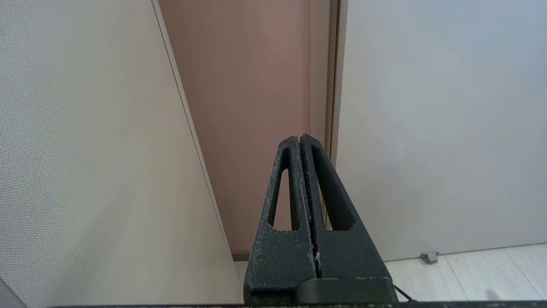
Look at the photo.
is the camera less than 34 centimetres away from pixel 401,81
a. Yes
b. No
b.
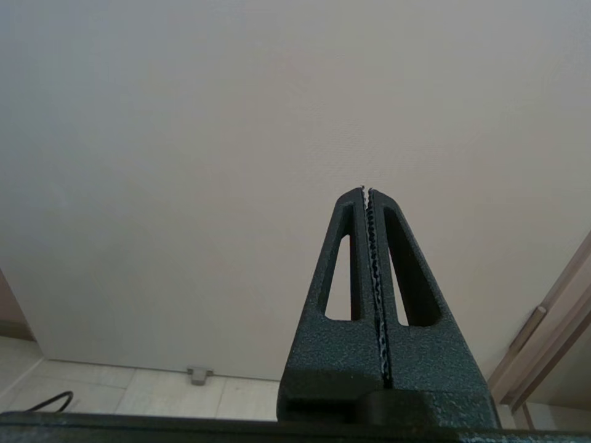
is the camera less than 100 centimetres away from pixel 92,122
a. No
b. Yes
b.
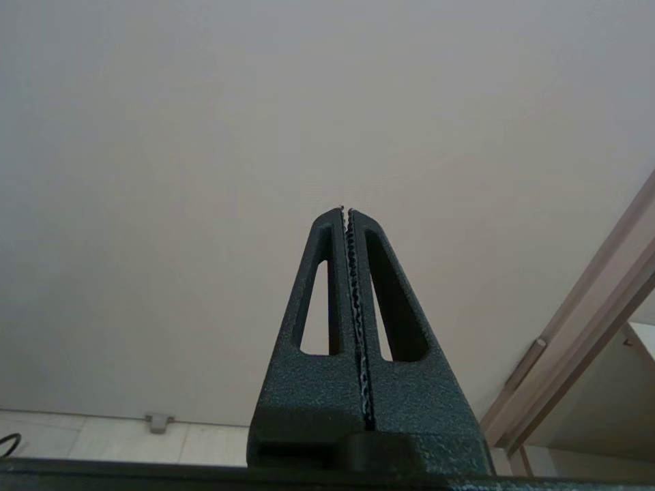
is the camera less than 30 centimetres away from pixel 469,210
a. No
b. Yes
a.
